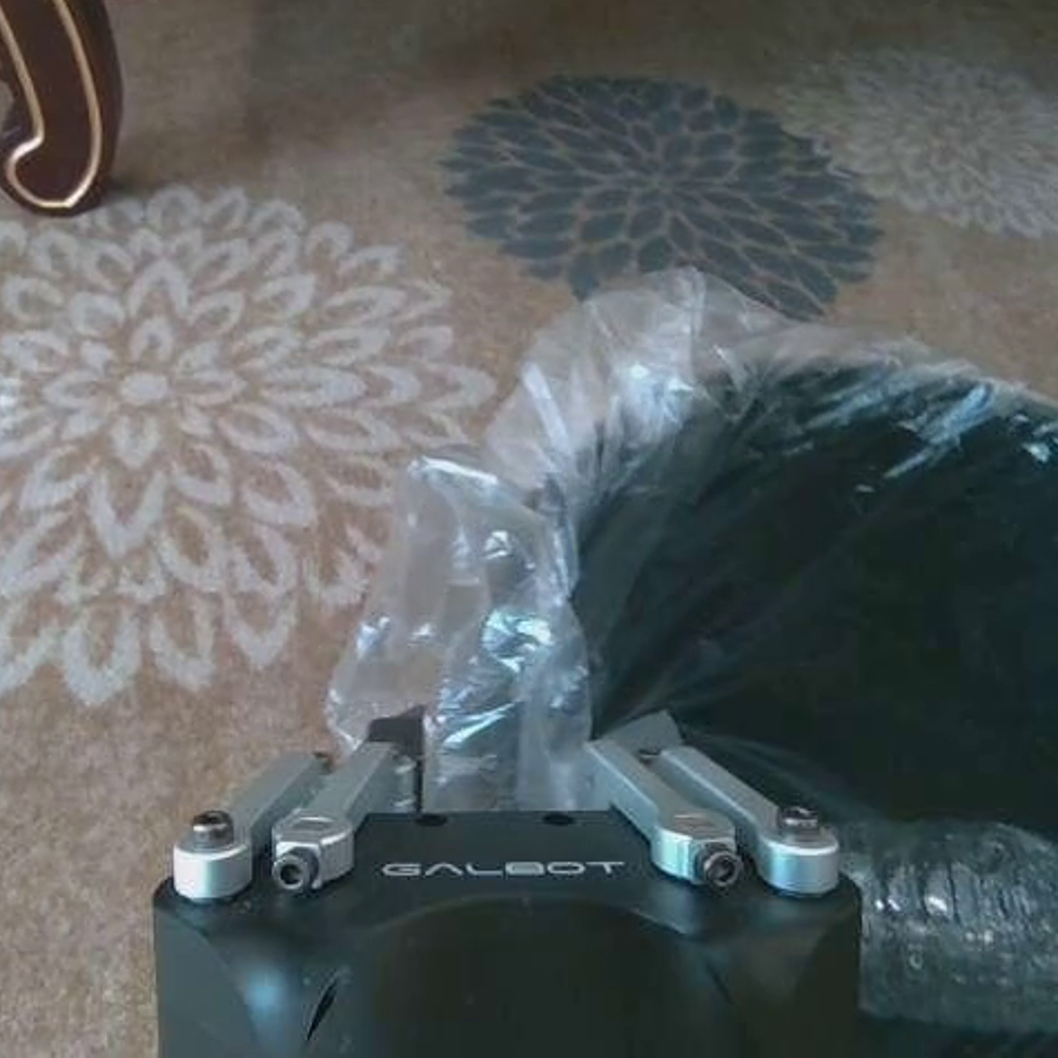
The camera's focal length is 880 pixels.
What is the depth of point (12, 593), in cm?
47.7
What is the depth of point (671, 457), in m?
0.20
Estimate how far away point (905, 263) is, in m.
0.72
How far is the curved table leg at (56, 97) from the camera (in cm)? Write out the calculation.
Actual size ~ 7.3 cm
Opposite edges: (13, 103), (119, 90)
Apparent size = sqrt((119 - 13)**2 + (103 - 90)**2) = 107 px
Depth = focal length * actual size / apparent size = 880 * 7.3 / 107 = 60.0 cm
